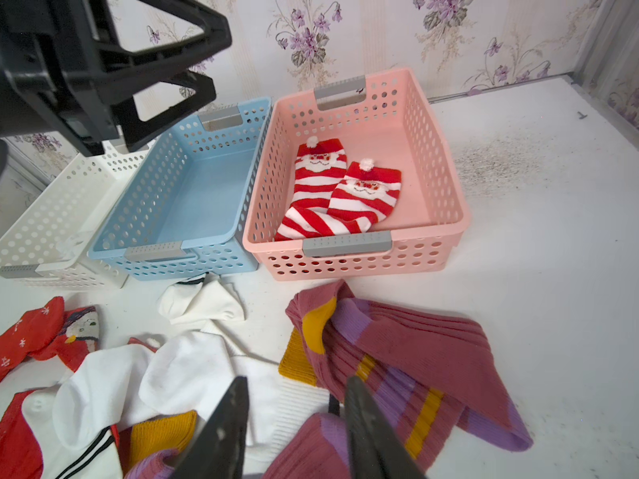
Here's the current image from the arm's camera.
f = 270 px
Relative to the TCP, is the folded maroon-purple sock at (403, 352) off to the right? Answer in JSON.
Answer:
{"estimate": true}
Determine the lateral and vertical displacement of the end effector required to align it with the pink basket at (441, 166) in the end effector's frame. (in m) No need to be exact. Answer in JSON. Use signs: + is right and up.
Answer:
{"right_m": 0.16, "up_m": 0.02}
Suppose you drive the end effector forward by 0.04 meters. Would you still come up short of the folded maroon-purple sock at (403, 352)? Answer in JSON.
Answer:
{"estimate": true}
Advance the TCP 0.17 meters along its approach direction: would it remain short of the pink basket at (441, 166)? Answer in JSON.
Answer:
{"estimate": true}
